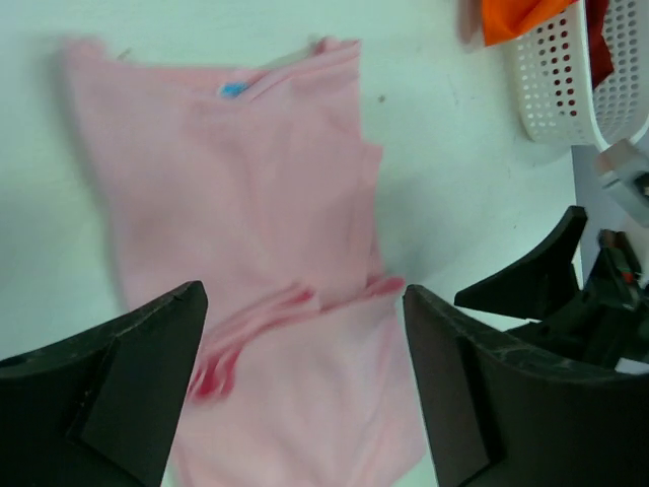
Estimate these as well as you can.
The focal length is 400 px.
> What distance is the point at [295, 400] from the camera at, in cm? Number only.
30.4
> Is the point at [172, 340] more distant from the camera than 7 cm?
Yes.
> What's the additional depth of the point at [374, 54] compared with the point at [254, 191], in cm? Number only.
6.0
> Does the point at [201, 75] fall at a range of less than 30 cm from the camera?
Yes.
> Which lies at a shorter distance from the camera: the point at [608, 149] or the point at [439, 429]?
point at [439, 429]
